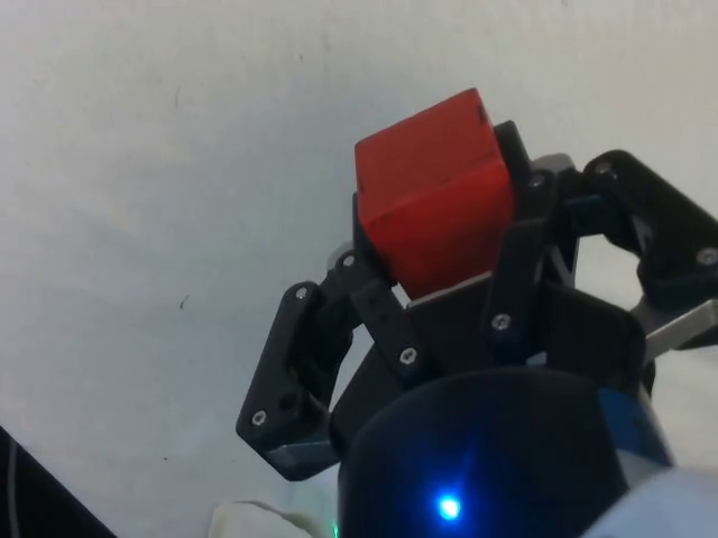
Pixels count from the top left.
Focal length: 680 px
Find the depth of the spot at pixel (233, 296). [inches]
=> 21 inches
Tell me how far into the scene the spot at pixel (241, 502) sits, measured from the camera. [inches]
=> 28 inches
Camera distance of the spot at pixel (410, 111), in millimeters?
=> 427 millimeters
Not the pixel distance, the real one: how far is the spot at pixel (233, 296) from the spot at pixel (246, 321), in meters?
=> 0.03 meters
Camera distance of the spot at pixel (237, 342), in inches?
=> 22 inches
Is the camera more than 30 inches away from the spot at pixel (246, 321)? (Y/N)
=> N
